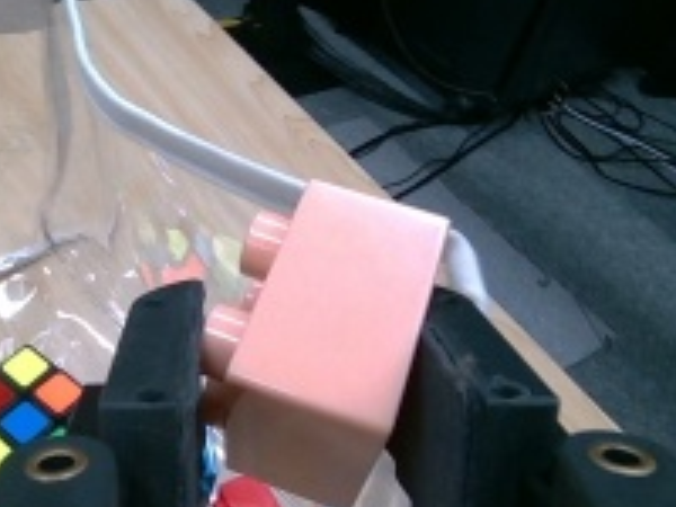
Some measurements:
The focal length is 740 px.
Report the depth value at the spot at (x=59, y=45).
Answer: 30.0 centimeters
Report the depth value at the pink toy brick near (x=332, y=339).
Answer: 9.3 centimeters
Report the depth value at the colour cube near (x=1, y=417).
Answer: 26.7 centimeters
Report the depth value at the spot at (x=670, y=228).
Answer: 172.0 centimeters
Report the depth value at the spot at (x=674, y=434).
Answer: 131.7 centimeters
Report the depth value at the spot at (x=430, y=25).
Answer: 167.7 centimeters
